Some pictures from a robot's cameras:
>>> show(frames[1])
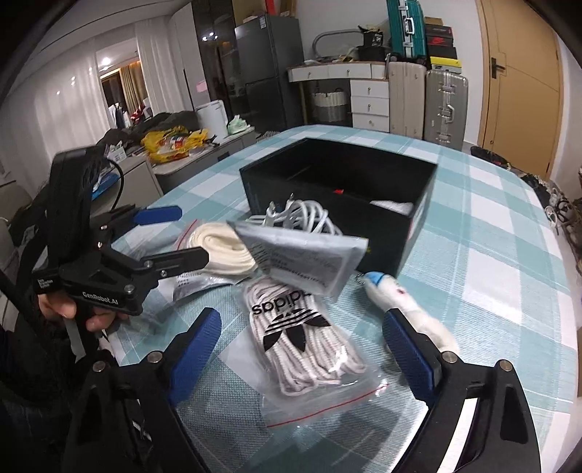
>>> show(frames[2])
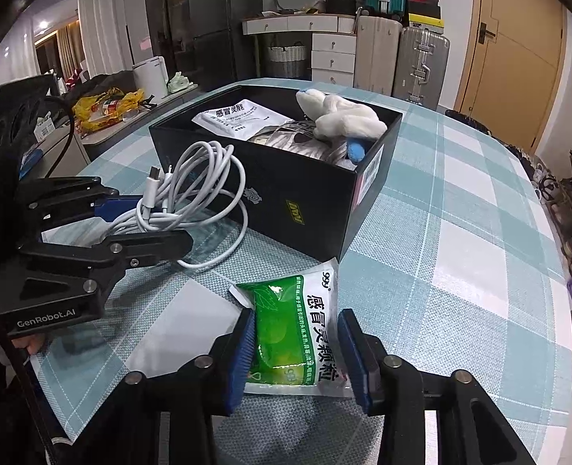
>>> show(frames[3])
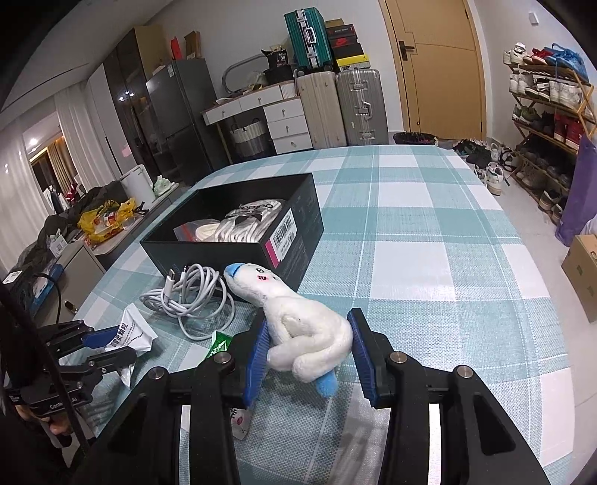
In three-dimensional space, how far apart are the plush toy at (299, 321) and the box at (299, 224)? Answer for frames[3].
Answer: 11.5 centimetres
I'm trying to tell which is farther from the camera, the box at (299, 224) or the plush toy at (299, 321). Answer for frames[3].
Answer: The box
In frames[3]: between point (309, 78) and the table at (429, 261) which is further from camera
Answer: Point (309, 78)
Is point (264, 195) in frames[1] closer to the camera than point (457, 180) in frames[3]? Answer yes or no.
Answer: Yes
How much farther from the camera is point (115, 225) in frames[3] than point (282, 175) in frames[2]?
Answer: 64.5 centimetres
